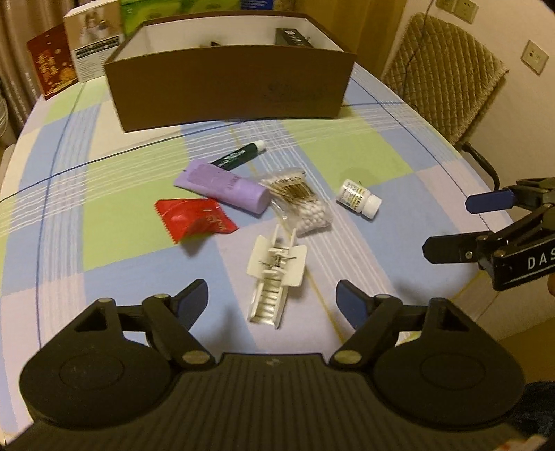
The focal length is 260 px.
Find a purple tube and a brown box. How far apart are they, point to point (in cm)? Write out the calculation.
Purple tube: at (205, 179), depth: about 27.5 cm
Brown box: at (164, 80), depth: about 27.8 cm
Gap across the image: about 15.1 cm
Depth gap = 27.8 - 27.5 = 0.3 cm
Straight-line distance = sqrt(gap across the image^2 + depth gap^2) = sqrt(15.1^2 + 0.3^2) = 15.1 cm
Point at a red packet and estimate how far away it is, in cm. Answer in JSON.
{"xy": [184, 217], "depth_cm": 22.2}
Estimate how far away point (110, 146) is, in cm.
31.4
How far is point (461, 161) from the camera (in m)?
0.38
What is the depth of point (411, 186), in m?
0.33
